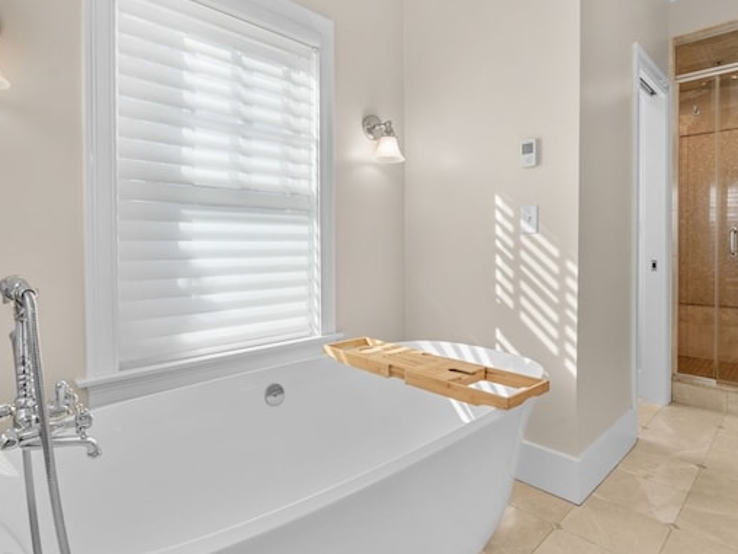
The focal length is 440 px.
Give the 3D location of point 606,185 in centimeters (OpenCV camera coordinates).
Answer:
(116, -44, 211)

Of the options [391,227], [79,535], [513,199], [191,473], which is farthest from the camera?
[391,227]

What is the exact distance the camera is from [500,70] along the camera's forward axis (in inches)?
83.3

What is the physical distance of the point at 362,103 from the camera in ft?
7.67

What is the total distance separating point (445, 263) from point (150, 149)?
1501mm

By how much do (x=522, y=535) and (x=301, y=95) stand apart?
213 centimetres

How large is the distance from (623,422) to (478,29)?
2.17m

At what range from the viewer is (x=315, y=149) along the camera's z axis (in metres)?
2.15

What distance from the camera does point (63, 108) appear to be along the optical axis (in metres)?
1.42

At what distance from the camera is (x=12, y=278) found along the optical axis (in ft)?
3.21

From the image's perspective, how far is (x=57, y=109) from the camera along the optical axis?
141 centimetres

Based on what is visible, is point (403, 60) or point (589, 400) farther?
point (403, 60)

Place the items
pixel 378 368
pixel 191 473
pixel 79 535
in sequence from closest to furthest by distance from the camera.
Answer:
pixel 79 535 → pixel 191 473 → pixel 378 368

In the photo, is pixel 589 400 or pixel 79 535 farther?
pixel 589 400

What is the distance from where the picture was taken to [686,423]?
268 centimetres

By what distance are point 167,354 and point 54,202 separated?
0.64 metres

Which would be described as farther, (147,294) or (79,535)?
(147,294)

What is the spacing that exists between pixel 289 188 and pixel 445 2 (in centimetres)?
133

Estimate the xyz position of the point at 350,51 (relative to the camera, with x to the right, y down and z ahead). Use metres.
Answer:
(-0.09, -1.16, 2.27)

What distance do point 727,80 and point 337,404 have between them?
3.60 m

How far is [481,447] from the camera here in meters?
1.16

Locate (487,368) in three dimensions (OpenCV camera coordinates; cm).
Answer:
(44, 34, 160)

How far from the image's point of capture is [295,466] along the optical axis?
1.67 m
